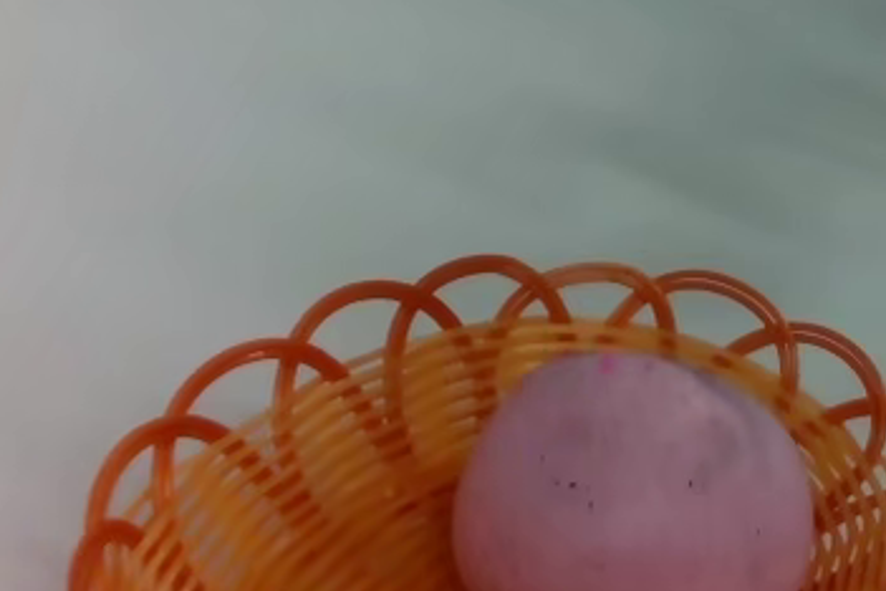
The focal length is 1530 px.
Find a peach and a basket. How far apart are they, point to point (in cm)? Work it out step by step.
Peach: at (632, 516), depth ≈ 24.7 cm
Basket: at (213, 574), depth ≈ 25.0 cm
Offset across the image ≈ 6.8 cm
Depth offset = 25.0 - 24.7 = 0.3 cm
Straight-line distance = sqrt(offset across the image^2 + depth offset^2) = sqrt(6.8^2 + 0.3^2) = 6.8 cm
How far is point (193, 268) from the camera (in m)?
0.375
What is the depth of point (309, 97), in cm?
48.1
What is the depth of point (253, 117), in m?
0.459
